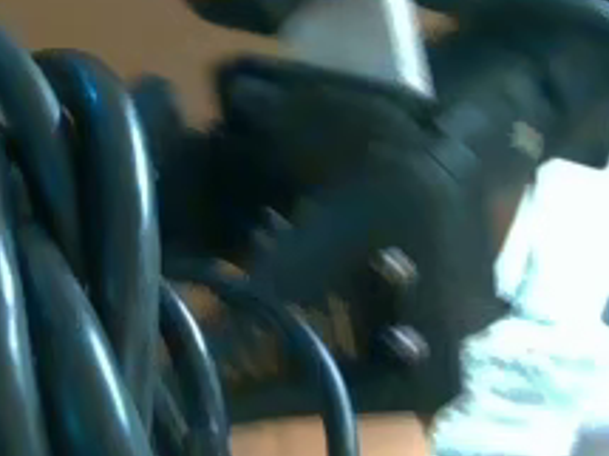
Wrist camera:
[INFO] estimated depth of the point at (567, 273): 2765 mm
[INFO] nearer the camera, the point at (491, 41) or the point at (344, 120): the point at (344, 120)
[INFO] measured depth of the point at (327, 253): 206 mm
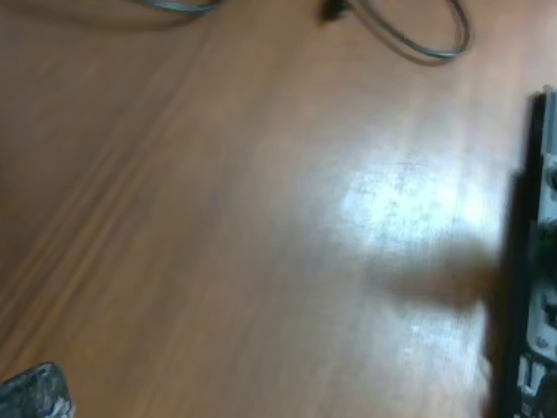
[INFO] estimated depth of the point at (8, 58): 342 mm
[INFO] nearer the camera, the point at (476, 287) or the point at (112, 406): the point at (112, 406)
[INFO] measured depth of the point at (250, 396): 315 mm
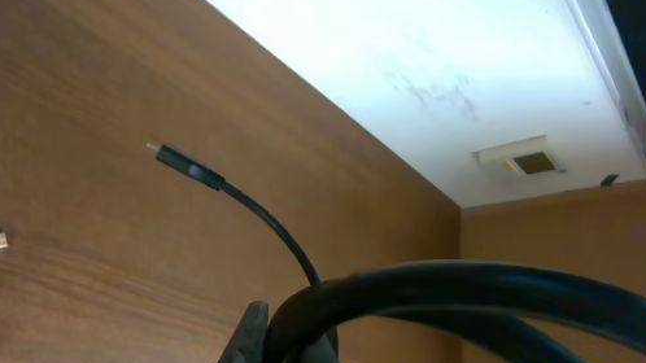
[INFO] estimated depth of the point at (402, 134): 821 mm
[INFO] nearer the camera, the point at (46, 310) or the point at (439, 205): the point at (46, 310)
[INFO] measured depth of the point at (278, 218): 597 mm
